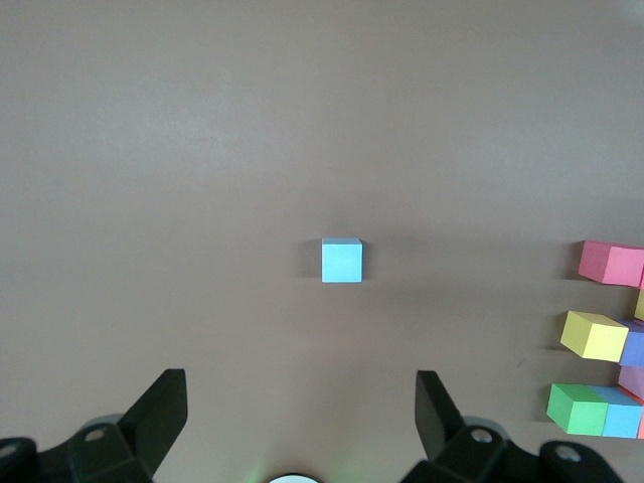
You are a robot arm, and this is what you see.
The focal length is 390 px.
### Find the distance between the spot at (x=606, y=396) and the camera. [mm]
664 mm.

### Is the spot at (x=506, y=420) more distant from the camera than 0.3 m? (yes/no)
yes

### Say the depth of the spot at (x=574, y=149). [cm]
It's about 63.0 cm away.

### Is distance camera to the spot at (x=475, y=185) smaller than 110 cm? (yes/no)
yes

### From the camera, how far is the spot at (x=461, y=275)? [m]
Roughly 0.661 m.

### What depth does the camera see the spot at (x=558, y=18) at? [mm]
The depth is 596 mm.

